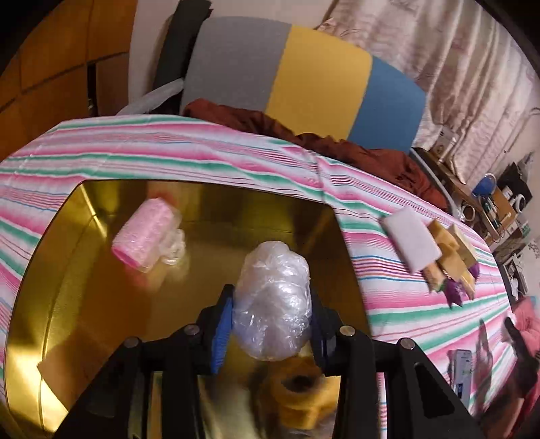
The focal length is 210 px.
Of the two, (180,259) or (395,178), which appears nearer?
(180,259)

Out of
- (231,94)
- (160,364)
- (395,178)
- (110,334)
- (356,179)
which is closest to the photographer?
(160,364)

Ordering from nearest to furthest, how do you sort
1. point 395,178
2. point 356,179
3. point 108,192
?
point 108,192
point 356,179
point 395,178

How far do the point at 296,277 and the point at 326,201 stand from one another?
208 millimetres

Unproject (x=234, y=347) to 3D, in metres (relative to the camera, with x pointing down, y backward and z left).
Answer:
(0.088, -0.146, 0.027)

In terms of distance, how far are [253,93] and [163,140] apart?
58.8 cm

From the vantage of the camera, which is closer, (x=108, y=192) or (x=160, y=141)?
(x=108, y=192)

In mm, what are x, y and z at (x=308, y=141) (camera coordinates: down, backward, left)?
(-201, -402, -87)

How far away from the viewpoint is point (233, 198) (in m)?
0.191

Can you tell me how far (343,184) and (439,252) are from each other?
0.201 meters

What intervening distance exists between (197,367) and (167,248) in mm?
128

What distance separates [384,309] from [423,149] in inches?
48.57

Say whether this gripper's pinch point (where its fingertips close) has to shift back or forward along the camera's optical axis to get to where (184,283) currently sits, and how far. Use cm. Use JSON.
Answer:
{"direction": "forward", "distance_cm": 3.8}

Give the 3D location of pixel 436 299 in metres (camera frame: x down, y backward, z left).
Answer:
(0.097, -0.230, -0.260)

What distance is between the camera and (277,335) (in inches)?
3.73

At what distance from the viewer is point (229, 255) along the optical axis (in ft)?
0.647

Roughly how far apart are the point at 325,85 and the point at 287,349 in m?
0.906

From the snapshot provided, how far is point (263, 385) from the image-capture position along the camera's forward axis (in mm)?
131

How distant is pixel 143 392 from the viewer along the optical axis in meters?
0.045

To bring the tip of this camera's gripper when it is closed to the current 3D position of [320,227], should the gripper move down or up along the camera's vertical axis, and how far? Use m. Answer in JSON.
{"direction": "up", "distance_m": 0.044}

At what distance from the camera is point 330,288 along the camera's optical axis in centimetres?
17.7

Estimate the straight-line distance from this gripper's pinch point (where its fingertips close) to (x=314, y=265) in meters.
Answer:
0.095

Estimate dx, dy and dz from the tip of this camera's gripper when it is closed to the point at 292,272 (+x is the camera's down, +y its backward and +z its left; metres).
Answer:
(-0.016, 0.028, -0.013)

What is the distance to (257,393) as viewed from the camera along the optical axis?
4.93 inches

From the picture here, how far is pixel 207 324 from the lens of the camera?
79mm

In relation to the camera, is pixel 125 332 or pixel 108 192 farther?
pixel 108 192

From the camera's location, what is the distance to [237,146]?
0.318 meters
